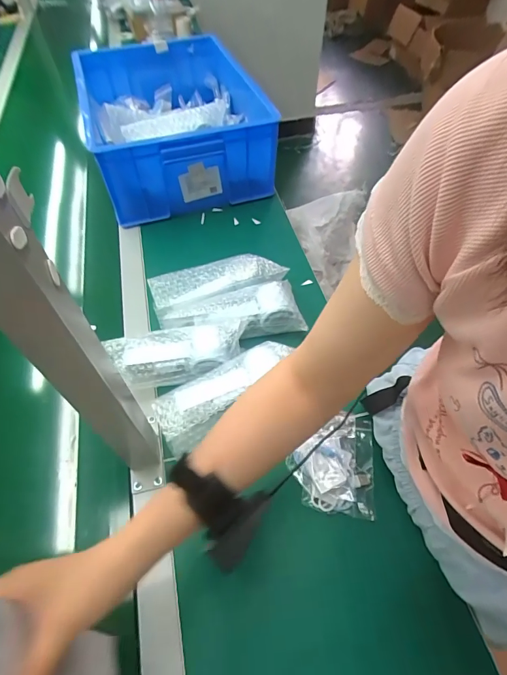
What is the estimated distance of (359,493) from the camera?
463 millimetres

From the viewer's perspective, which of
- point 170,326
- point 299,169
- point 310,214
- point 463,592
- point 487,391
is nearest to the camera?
point 487,391

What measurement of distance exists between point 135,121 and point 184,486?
0.69 meters

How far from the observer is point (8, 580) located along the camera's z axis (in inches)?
10.15

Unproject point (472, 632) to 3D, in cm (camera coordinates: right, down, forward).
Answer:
(22.3, 30.1, 39.0)

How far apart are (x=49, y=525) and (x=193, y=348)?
1.576 feet

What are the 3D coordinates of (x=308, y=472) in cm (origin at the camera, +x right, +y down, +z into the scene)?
(6.7, 16.4, 46.1)

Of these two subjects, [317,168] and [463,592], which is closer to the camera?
[463,592]

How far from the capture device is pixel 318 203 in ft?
4.19

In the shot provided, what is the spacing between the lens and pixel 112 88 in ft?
2.90

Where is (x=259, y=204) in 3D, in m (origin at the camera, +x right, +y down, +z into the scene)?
(0.013, -0.282, 0.809)

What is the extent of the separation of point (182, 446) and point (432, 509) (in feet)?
0.91

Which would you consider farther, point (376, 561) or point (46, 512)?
point (46, 512)

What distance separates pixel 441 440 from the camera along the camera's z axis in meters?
0.31

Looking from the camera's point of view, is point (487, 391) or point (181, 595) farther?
point (181, 595)

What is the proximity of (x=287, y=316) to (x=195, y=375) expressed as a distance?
0.16 m

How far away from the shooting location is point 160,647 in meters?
0.41

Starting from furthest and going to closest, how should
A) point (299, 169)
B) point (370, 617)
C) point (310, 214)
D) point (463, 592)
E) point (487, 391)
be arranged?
point (299, 169) > point (310, 214) > point (370, 617) > point (463, 592) > point (487, 391)

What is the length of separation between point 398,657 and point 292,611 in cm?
11.6

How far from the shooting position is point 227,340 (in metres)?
0.52

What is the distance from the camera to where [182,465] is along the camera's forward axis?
322 millimetres

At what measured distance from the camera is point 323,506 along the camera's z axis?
0.45 m

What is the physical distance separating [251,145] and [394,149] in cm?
215.3
